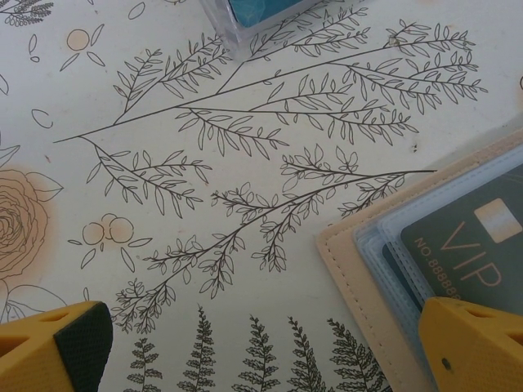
From the hand's current position, the card holder located at <348, 273> is to the right.
Seen from the wrist camera, the card holder located at <348, 273> sits off the gripper axis vertically, at 0.3 centimetres up.
Along the gripper's pointing direction, the card holder located at <348, 273> lies ahead of the fingertips by 1.6 centimetres.
